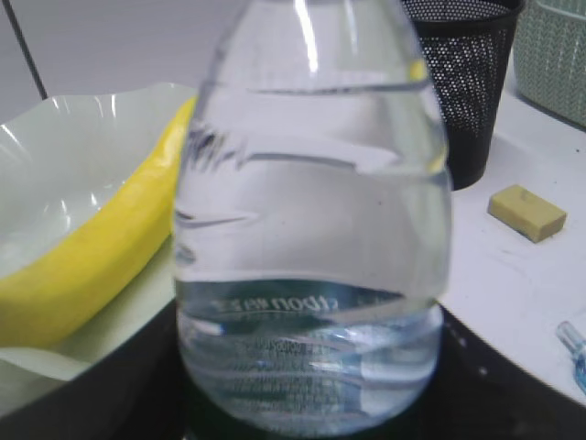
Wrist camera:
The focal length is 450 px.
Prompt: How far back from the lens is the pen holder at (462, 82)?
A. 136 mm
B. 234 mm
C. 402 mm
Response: B

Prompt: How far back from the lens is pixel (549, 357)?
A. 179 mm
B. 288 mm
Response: A

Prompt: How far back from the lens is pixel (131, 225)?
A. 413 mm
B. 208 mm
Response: B

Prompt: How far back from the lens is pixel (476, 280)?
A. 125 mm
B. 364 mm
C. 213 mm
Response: C

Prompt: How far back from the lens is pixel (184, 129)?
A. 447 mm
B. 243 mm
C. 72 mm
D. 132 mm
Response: B

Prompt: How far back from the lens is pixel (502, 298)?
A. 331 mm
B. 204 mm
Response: B

